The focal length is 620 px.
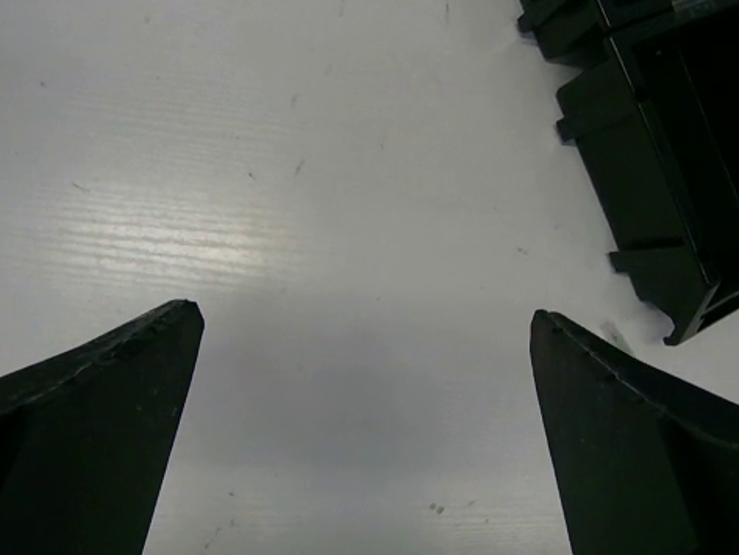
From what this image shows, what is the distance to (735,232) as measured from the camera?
403 mm

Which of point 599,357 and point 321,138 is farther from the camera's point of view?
point 321,138

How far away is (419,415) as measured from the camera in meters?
0.361

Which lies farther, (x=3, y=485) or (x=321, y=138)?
(x=321, y=138)

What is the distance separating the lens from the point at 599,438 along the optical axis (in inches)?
4.02

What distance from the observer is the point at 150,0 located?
1.096ft

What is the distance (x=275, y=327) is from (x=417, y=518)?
138 millimetres

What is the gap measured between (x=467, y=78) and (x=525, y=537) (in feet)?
0.919

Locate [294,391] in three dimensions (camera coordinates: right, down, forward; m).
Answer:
(-0.042, 0.063, 0.347)

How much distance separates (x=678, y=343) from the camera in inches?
14.11

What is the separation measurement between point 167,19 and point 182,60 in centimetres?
2.4

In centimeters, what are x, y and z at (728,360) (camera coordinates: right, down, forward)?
(24.0, 5.5, 40.3)

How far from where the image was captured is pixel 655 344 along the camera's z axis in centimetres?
39.2

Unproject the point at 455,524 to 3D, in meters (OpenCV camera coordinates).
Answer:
(0.051, 0.145, 0.364)

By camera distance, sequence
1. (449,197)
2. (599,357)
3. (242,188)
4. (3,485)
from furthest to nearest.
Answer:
(449,197), (242,188), (599,357), (3,485)

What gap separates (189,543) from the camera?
33.5 cm

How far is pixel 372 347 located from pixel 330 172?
104 mm

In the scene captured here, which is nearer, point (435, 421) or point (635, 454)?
point (635, 454)

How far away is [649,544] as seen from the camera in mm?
83

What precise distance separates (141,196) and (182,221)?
25 mm

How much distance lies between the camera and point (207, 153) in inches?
13.35

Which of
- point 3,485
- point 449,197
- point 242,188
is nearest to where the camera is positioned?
point 3,485

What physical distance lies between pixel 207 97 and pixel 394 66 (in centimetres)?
11.1
